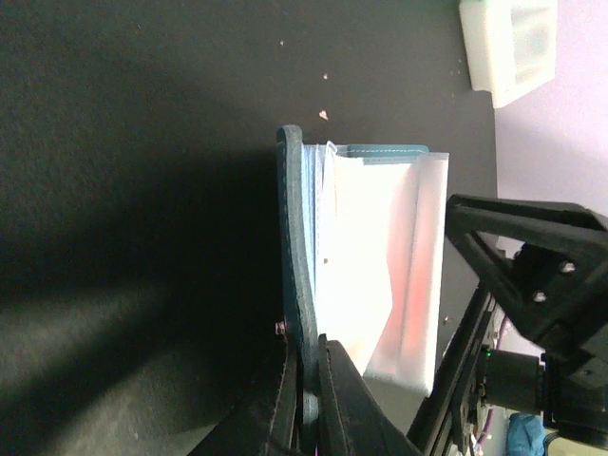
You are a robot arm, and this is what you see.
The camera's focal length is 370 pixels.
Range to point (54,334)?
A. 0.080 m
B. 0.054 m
A

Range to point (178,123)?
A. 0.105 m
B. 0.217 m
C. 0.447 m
A

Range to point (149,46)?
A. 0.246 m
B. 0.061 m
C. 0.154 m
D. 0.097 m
D

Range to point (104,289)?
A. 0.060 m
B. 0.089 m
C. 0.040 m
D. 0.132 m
B

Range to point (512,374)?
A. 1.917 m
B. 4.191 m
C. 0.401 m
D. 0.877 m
C

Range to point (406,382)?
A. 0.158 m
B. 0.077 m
A

